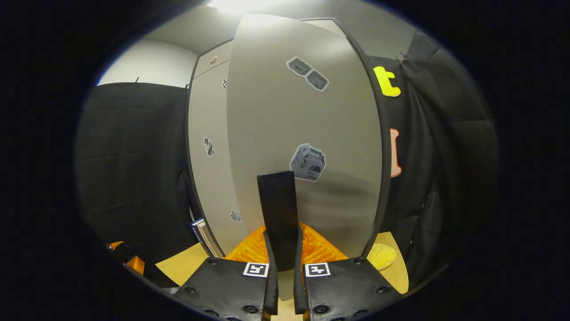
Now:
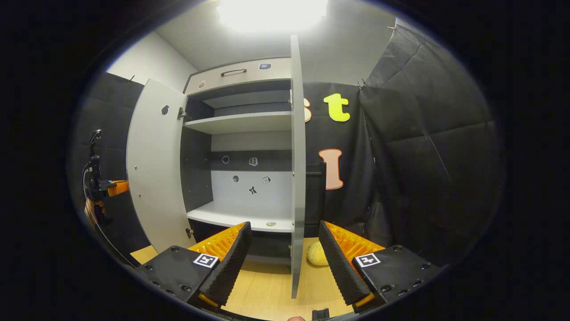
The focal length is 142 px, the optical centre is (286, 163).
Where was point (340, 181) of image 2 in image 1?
[398, 167]
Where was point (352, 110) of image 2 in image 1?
[401, 84]
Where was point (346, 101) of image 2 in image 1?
[392, 75]
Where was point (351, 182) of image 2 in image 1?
[408, 168]
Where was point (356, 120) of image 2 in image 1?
[406, 95]
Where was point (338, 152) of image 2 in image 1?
[395, 132]
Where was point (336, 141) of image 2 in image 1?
[391, 119]
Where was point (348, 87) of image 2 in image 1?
[388, 60]
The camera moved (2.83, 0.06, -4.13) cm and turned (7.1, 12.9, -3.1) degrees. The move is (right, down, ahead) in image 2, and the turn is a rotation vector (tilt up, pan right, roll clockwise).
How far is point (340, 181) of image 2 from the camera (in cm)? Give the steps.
Match in image 1: (398, 167)
Lens distortion: too large to triangulate
Estimated depth: about 22.7 cm
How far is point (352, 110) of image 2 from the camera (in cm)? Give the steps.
Match in image 1: (401, 84)
Lens distortion: too large to triangulate
Estimated depth: about 23.0 cm
